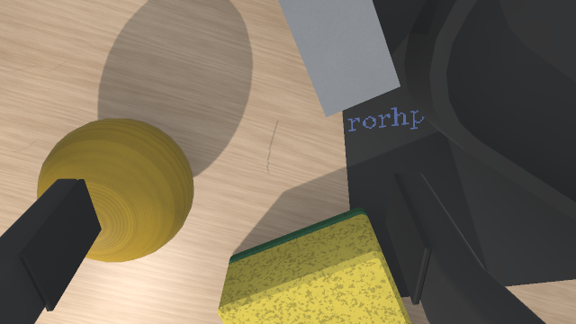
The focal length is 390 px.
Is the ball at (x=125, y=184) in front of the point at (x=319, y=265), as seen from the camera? yes
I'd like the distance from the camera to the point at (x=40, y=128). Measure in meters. 0.177 m
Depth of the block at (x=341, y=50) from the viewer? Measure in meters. 0.130 m
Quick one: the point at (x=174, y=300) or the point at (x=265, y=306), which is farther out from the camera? the point at (x=174, y=300)
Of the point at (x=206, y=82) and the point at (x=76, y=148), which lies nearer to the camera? the point at (x=76, y=148)
